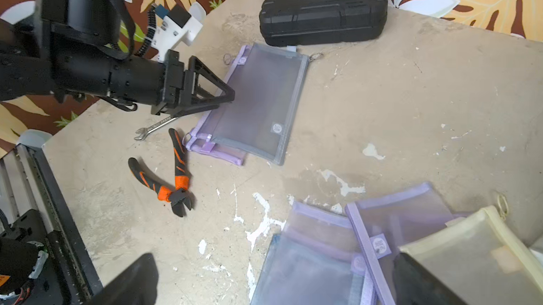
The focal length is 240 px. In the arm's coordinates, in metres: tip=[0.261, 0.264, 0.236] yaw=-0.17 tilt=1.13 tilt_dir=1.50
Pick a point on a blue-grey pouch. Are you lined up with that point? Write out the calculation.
Blue-grey pouch: pixel (303, 291)
Where the gripper would land if lowered vertically: (313, 304)
Error right in the picture ≈ -0.009 m
Error up in the picture ≈ 0.012 m
Picture right, in the arm's axes = (cos(yaw), sin(yaw)) = (cos(-0.17), sin(-0.17)) = (0.986, -0.169)
Picture up, in the arm's axes = (-sin(yaw), cos(yaw)) = (0.169, 0.986)
Move = error right * picture right + error up * picture up = -0.009 * (0.986, -0.169) + 0.012 * (0.169, 0.986) = (-0.007, 0.013) m
New position = tip + move = (0.261, 0.264) + (-0.007, 0.013) = (0.254, 0.277) m
Distance to move = sqrt((-0.007)^2 + 0.013^2) = 0.015 m
Lined up (within 0.02 m)? 0.015 < 0.02, so yes
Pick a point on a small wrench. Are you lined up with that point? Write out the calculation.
Small wrench: pixel (152, 129)
Where the gripper would land if lowered vertically: (313, 304)
Error right in the picture ≈ -0.289 m
Error up in the picture ≈ 0.265 m
Picture right, in the arm's axes = (cos(yaw), sin(yaw)) = (cos(-0.17), sin(-0.17)) = (0.986, -0.169)
Picture up, in the arm's axes = (-sin(yaw), cos(yaw)) = (0.169, 0.986)
Move = error right * picture right + error up * picture up = -0.289 * (0.986, -0.169) + 0.265 * (0.169, 0.986) = (-0.240, 0.310) m
New position = tip + move = (0.261, 0.264) + (-0.240, 0.310) = (0.021, 0.574) m
Distance to move = sqrt((-0.240)^2 + 0.310^2) = 0.392 m
Lined up (within 0.02 m)? 0.392 >= 0.02, so no
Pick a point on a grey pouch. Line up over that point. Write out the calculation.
Grey pouch: pixel (263, 104)
Where the gripper would land if lowered vertically: (313, 304)
Error right in the picture ≈ -0.065 m
Error up in the picture ≈ 0.286 m
Picture right, in the arm's axes = (cos(yaw), sin(yaw)) = (cos(-0.17), sin(-0.17)) = (0.986, -0.169)
Picture up, in the arm's axes = (-sin(yaw), cos(yaw)) = (0.169, 0.986)
Move = error right * picture right + error up * picture up = -0.065 * (0.986, -0.169) + 0.286 * (0.169, 0.986) = (-0.016, 0.293) m
New position = tip + move = (0.261, 0.264) + (-0.016, 0.293) = (0.245, 0.557) m
Distance to move = sqrt((-0.016)^2 + 0.293^2) = 0.293 m
Already lined up (within 0.02 m)? 0.293 >= 0.02, so no
